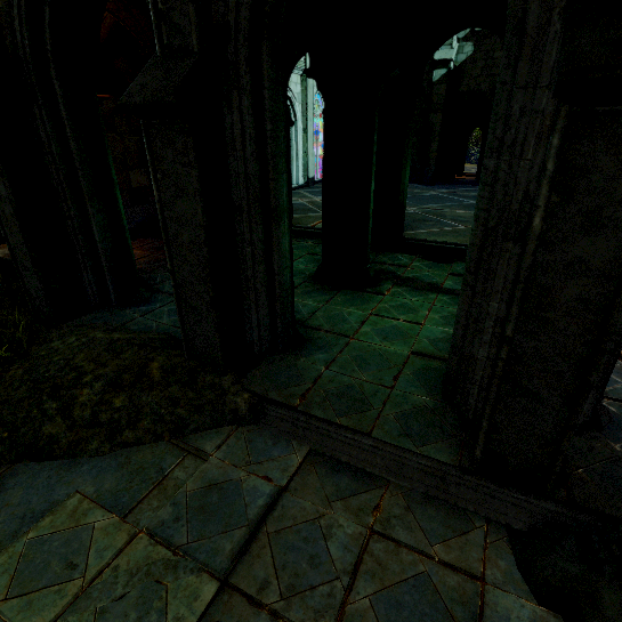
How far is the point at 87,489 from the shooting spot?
3.19 m

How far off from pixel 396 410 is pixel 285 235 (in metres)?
2.24

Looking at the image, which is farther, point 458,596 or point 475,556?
point 475,556

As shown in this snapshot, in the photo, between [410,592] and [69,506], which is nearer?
[410,592]

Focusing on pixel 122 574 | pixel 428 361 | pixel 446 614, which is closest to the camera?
pixel 446 614

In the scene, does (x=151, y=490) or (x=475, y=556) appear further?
(x=151, y=490)

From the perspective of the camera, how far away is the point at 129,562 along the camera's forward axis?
2.65 m

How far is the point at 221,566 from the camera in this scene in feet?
8.49

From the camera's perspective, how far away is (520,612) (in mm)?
2358

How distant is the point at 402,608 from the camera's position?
2.42 metres

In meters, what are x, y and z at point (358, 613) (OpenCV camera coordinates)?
(0.31, 1.95, 2.39)

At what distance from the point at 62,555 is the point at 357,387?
2.88 m

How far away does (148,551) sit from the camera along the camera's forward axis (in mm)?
2712

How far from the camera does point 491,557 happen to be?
268cm

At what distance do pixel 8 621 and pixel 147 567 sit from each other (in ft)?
2.66

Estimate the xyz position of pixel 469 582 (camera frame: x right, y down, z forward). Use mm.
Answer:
(1096, 1866, 2537)

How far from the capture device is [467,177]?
64.8 feet

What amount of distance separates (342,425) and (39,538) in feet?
8.41

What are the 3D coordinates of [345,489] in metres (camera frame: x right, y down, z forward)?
(0.30, 1.54, 3.21)

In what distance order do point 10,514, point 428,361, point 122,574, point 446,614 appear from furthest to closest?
1. point 428,361
2. point 10,514
3. point 122,574
4. point 446,614

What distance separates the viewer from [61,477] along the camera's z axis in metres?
3.30

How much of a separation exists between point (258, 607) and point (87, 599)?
1131 millimetres

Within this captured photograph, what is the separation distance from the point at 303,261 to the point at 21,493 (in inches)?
238
